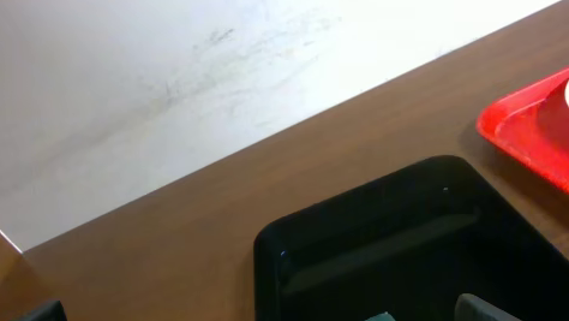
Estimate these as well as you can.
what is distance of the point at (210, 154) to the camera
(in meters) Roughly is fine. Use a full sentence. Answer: The point at (210, 154) sits 0.65 m from the camera.
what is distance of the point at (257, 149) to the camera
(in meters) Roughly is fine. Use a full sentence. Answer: The point at (257, 149) sits 0.62 m from the camera.
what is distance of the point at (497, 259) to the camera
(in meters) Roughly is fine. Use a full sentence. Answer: The point at (497, 259) sits 0.27 m from the camera.
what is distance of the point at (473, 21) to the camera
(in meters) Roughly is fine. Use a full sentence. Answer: The point at (473, 21) sits 0.59 m from the camera.
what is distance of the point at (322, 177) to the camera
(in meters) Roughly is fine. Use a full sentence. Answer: The point at (322, 177) sits 0.47 m from the camera.
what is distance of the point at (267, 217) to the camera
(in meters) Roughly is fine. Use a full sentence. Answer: The point at (267, 217) sits 0.45 m from the camera.
